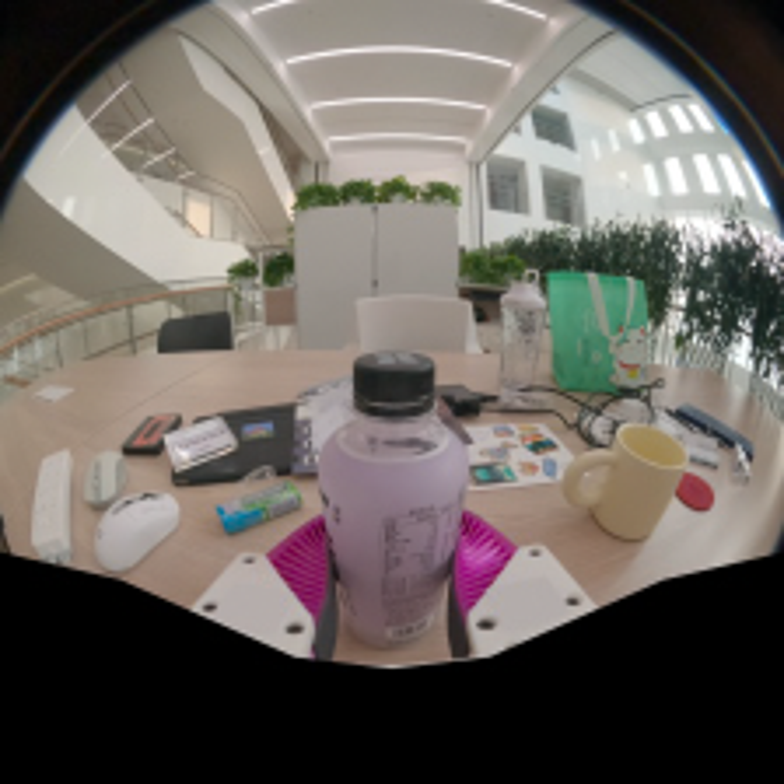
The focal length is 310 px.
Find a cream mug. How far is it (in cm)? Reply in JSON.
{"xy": [635, 477], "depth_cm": 18.7}
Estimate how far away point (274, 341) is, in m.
3.128
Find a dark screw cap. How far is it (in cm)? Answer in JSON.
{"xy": [393, 376], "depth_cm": 8.5}
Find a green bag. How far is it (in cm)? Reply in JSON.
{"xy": [596, 327], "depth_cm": 52.1}
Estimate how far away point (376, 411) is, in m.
0.088
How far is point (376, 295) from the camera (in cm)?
280.1
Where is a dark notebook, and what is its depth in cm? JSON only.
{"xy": [239, 442], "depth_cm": 35.8}
